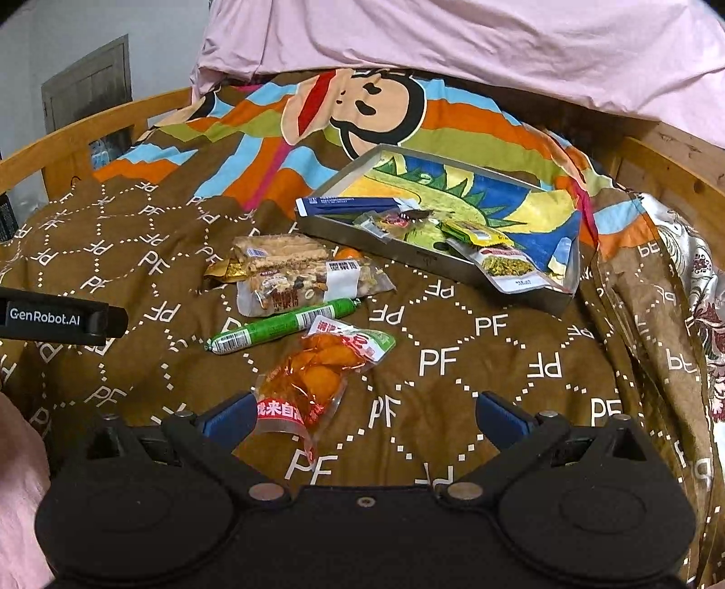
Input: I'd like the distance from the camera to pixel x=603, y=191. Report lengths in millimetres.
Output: about 469 millimetres
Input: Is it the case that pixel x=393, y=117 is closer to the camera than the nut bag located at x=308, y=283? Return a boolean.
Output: false
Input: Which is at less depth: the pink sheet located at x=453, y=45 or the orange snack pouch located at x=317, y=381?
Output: the orange snack pouch
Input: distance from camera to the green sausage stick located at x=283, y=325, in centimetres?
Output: about 28.6 centimetres
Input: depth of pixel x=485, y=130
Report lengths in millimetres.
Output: about 547 millimetres
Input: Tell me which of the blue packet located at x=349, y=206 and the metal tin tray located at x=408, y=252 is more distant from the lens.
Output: the blue packet
